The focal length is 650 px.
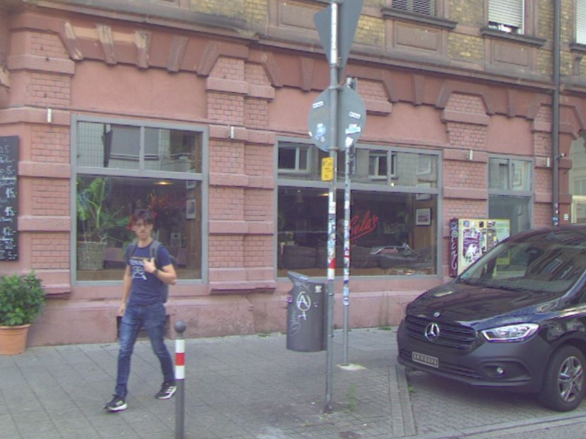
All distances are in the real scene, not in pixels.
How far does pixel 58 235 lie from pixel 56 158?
102cm

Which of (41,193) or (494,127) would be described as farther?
(494,127)

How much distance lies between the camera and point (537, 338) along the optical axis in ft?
21.3

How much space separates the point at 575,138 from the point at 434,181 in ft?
17.6

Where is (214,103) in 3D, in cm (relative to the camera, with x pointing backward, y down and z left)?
(-982, -170, 121)

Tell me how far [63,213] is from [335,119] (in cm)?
434

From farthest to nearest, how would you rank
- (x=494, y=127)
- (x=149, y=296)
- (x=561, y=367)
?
1. (x=494, y=127)
2. (x=561, y=367)
3. (x=149, y=296)

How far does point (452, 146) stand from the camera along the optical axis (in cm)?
1260

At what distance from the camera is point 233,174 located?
9927 millimetres

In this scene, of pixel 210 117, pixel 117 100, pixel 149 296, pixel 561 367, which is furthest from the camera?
pixel 210 117

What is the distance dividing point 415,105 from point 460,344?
21.0 feet

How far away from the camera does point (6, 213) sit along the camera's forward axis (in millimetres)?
8245

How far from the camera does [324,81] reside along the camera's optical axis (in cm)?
614

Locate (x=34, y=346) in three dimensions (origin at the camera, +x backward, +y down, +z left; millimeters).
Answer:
(-7955, 1557, 3320)

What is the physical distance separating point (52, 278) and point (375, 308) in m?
5.56

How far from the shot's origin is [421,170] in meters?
12.6

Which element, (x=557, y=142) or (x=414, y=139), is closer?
(x=414, y=139)

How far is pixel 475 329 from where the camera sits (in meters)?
6.57

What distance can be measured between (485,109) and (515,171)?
1560 mm

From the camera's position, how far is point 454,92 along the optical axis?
41.6ft

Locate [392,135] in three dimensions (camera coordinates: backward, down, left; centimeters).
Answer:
(-1184, -144, -173)

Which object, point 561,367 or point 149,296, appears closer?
point 149,296

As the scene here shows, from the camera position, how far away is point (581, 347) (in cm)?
694
